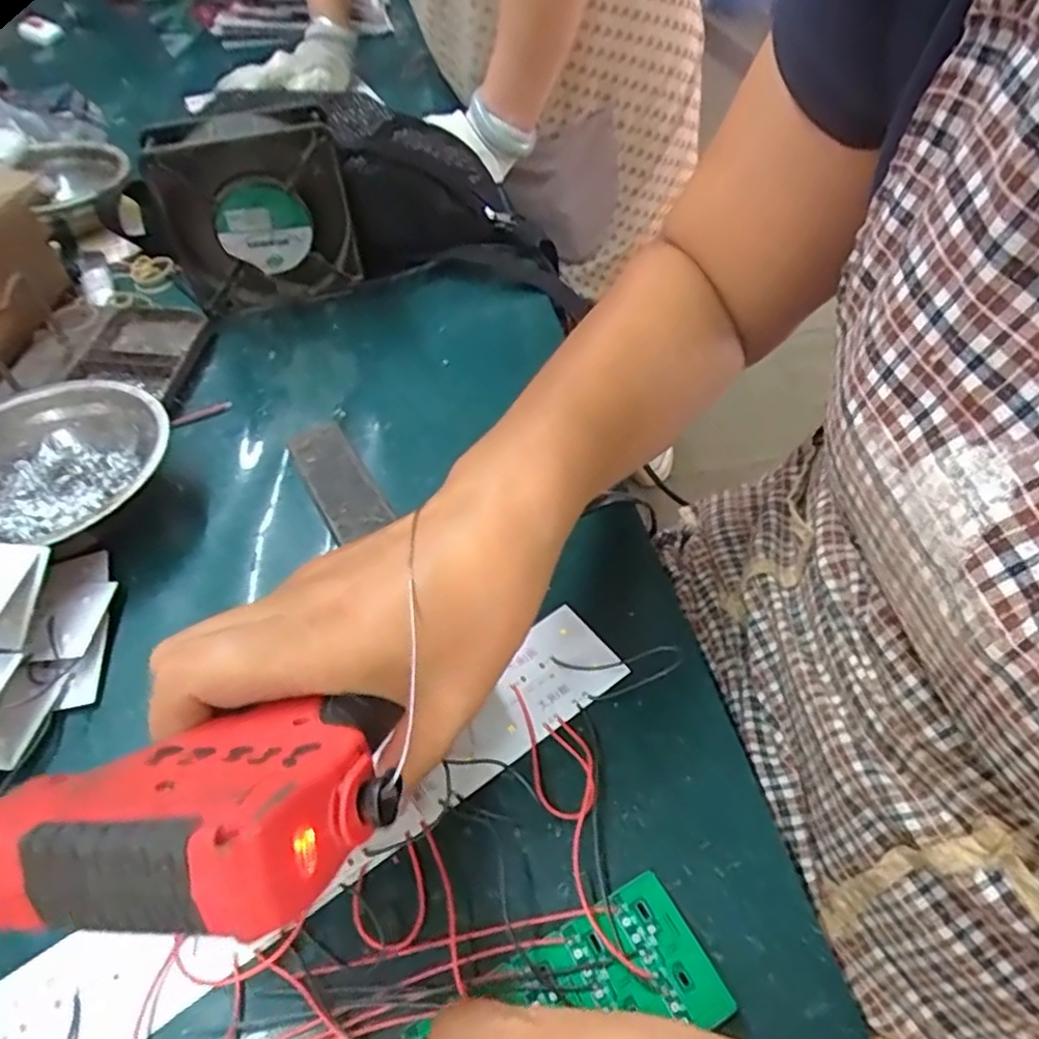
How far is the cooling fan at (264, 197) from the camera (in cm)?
46.7
